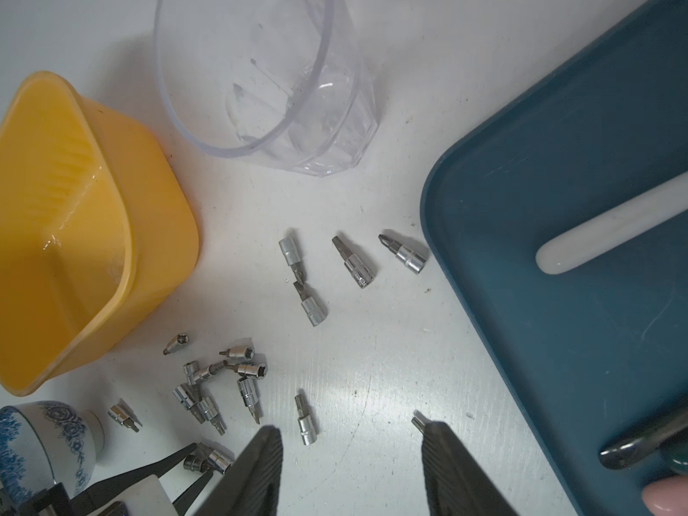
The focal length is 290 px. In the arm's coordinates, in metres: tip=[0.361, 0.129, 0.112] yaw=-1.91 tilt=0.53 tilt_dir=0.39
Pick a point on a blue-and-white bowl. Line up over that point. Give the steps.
Blue-and-white bowl: pixel (43, 443)
Spot straight below the gripper: (388, 338)
Gap right in the picture ≈ -0.299 m
Gap up in the picture ≈ -0.113 m
Picture right, in the arm's axes = (cos(yaw), sin(yaw)) = (cos(-1.91), sin(-1.91)) = (-0.333, -0.943)
Picture up, in the arm's axes = (-sin(yaw), cos(yaw)) = (0.943, -0.333)
Move = gap right × picture right + gap up × picture up = -0.299 × (-0.333, -0.943) + (-0.113) × (0.943, -0.333) = (-0.007, 0.320) m
Goal = tip + move = (0.361, 0.129) + (-0.007, 0.320) = (0.354, 0.449) m
Distance to move = √((-0.007)² + 0.320²) = 0.320 m
Lined up to begin with (within 0.02 m)? 0.320 ≥ 0.02, so no
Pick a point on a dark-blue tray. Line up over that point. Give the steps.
Dark-blue tray: pixel (570, 290)
Spot straight below the gripper: (388, 338)
Gap right in the picture ≈ 0.092 m
Gap up in the picture ≈ 0.036 m
Picture right, in the arm's axes = (cos(yaw), sin(yaw)) = (cos(-1.91), sin(-1.91)) = (-0.333, -0.943)
Picture up, in the arm's axes = (-sin(yaw), cos(yaw)) = (0.943, -0.333)
Move = gap right × picture right + gap up × picture up = 0.092 × (-0.333, -0.943) + 0.036 × (0.943, -0.333) = (0.003, -0.099) m
Goal = tip + move = (0.361, 0.129) + (0.003, -0.099) = (0.364, 0.030) m
Distance to move = √(0.003² + (-0.099)²) = 0.099 m
Lined up to begin with (within 0.02 m)? 0.099 ≥ 0.02, so no
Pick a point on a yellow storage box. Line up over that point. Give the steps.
Yellow storage box: pixel (48, 250)
Spot straight below the gripper: (388, 338)
Gap right in the picture ≈ -0.364 m
Gap up in the picture ≈ 0.048 m
Picture right, in the arm's axes = (cos(yaw), sin(yaw)) = (cos(-1.91), sin(-1.91)) = (-0.333, -0.943)
Picture up, in the arm's axes = (-sin(yaw), cos(yaw)) = (0.943, -0.333)
Move = gap right × picture right + gap up × picture up = -0.364 × (-0.333, -0.943) + 0.048 × (0.943, -0.333) = (0.166, 0.327) m
Goal = tip + move = (0.361, 0.129) + (0.166, 0.327) = (0.527, 0.456) m
Distance to move = √(0.166² + 0.327²) = 0.367 m
Lined up to begin with (within 0.02 m)? 0.367 ≥ 0.02, so no
